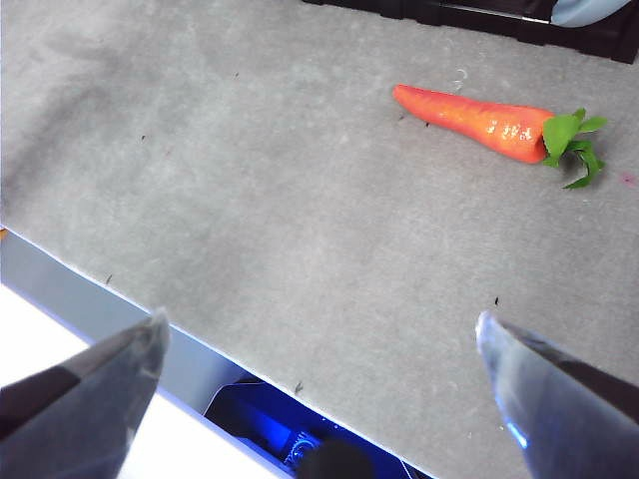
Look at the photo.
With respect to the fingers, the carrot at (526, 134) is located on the right.
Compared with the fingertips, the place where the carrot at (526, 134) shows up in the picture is higher.
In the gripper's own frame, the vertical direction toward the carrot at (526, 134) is up.
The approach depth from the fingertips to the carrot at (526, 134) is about 22.0 centimeters.
